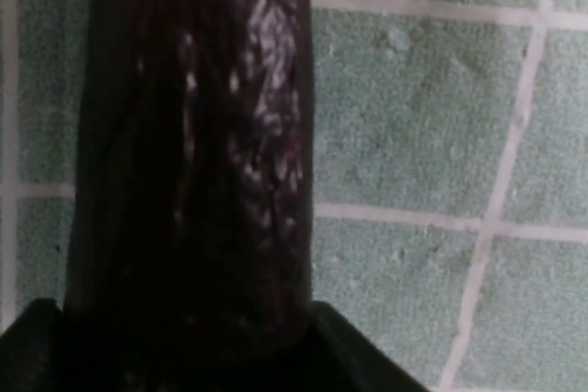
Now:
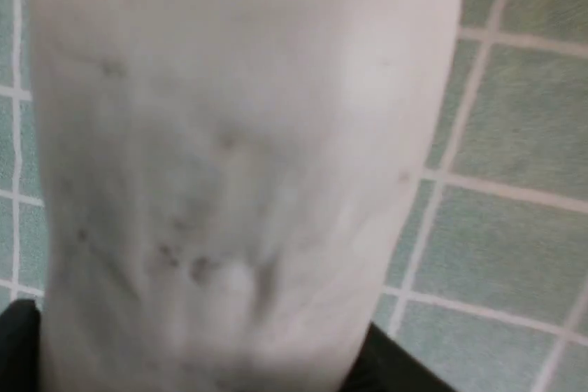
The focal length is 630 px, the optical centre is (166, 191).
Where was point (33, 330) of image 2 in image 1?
on the gripper
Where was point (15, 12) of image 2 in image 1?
out of view
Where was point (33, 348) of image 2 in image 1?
on the gripper
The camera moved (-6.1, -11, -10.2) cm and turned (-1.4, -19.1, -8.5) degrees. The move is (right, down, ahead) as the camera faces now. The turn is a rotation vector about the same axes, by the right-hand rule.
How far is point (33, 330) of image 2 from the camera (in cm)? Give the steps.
Match in image 1: it moves with the camera, so can't triangulate
Estimated depth ≈ 10.4 cm
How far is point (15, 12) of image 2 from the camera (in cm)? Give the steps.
Match in image 1: out of view, so can't triangulate
Estimated depth ≈ 21.4 cm
